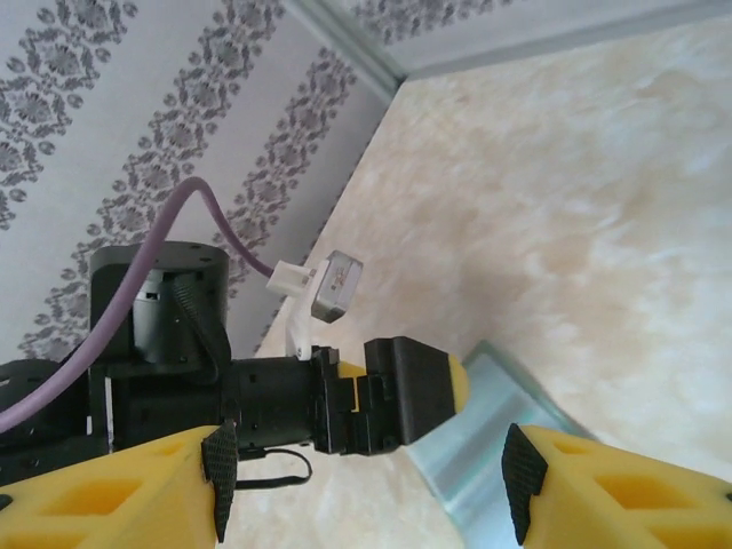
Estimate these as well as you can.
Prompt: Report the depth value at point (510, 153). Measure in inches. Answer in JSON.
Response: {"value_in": 16.3}

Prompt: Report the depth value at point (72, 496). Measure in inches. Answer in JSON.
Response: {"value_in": 2.6}

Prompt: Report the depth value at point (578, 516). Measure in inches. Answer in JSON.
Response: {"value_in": 2.5}

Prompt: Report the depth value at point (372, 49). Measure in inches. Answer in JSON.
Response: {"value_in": 25.0}

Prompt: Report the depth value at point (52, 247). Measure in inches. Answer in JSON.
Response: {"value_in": 20.1}

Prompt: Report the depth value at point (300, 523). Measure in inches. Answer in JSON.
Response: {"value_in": 16.0}

